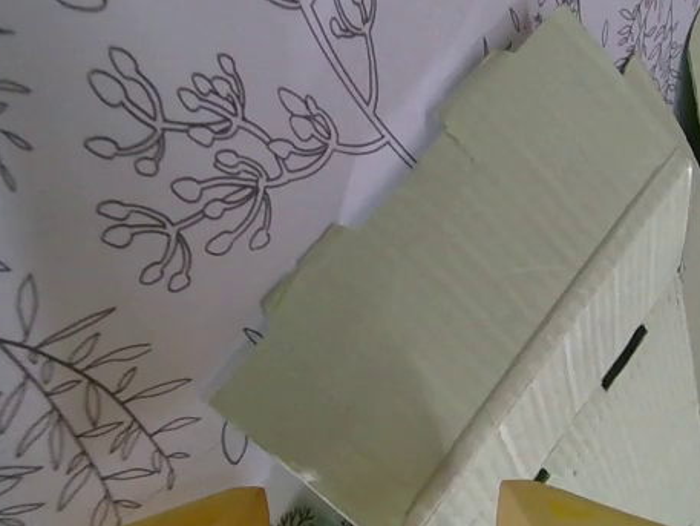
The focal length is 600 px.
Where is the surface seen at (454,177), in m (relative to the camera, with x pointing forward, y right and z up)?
(0.107, 0.019, 0.015)

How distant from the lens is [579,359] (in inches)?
4.79

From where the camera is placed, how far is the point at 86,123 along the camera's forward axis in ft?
0.233

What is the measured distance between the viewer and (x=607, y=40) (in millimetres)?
142

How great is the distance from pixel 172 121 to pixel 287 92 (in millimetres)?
18

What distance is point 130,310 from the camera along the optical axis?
80mm

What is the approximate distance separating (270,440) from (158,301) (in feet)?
0.094

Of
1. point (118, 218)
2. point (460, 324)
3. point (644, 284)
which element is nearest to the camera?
point (118, 218)

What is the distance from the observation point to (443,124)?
10.9cm

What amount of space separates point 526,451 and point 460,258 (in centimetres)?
4.4

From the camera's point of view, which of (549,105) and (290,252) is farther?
(549,105)

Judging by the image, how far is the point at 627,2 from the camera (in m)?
0.143

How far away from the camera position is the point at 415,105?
0.345 ft

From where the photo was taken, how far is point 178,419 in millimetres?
88

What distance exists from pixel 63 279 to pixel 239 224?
0.025m

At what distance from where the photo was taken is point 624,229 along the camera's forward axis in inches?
4.68

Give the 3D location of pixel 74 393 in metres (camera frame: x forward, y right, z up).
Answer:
(0.077, -0.035, -0.017)

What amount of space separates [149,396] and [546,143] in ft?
0.273

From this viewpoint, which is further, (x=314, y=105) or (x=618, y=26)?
(x=618, y=26)

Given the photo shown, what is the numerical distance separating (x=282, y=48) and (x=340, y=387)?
5.2 centimetres

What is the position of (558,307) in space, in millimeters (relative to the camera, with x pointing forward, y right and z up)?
(112, 40, -8)

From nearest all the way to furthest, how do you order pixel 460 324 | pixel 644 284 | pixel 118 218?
pixel 118 218
pixel 460 324
pixel 644 284
